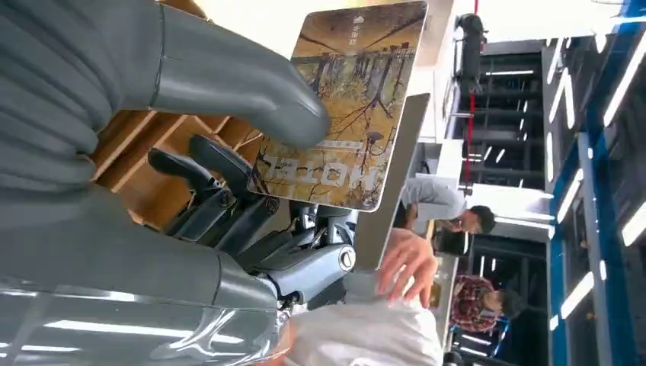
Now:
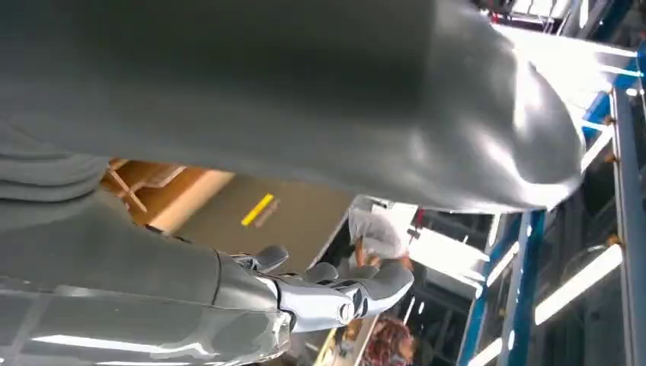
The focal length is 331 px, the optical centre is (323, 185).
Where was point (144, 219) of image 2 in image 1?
hidden
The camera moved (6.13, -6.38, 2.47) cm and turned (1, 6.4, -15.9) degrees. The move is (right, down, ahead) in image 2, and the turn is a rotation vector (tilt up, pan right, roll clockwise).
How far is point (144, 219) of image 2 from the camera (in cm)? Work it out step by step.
Same point in image 1: hidden, so can't triangulate
Depth by eye: about 31.1 cm
